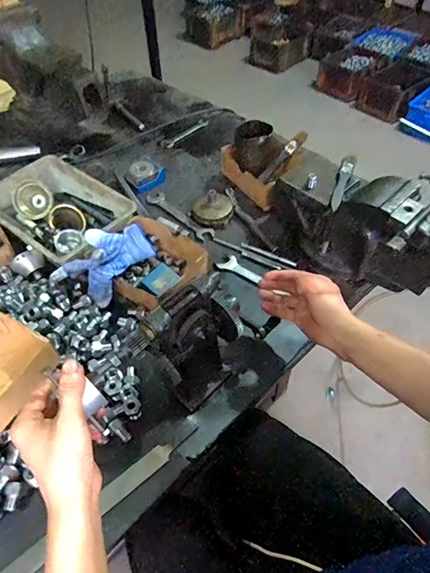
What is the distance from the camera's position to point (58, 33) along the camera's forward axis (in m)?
1.40

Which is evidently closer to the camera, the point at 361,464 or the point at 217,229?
the point at 217,229

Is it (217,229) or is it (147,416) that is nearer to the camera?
(147,416)

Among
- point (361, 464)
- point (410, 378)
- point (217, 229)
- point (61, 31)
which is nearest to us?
point (410, 378)

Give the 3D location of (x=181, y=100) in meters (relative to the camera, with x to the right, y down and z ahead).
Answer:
(-0.091, -0.508, 1.114)

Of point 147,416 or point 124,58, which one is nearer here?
point 147,416

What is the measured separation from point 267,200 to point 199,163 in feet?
0.65

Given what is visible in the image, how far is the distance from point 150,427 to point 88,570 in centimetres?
22.2

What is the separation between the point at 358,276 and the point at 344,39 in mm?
2241

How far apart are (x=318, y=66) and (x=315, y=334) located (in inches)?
98.30

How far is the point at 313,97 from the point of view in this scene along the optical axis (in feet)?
8.34

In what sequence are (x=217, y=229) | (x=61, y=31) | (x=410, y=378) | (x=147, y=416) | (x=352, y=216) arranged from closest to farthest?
(x=410, y=378)
(x=147, y=416)
(x=352, y=216)
(x=217, y=229)
(x=61, y=31)

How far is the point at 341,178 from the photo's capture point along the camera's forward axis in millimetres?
654

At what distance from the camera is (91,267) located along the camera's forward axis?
0.62 metres

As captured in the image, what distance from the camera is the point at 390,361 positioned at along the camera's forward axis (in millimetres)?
447

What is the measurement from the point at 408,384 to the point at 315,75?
102.45 inches

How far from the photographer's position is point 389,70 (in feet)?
8.01

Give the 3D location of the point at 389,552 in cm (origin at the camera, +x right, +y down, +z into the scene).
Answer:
(20.4, 31.0, 43.5)

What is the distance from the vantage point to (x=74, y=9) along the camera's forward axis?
4.378 ft

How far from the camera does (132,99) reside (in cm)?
108.0

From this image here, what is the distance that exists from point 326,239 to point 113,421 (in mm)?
437

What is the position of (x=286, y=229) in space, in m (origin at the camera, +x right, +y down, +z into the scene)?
(0.128, -0.101, 0.709)

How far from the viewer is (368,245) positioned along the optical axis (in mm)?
622
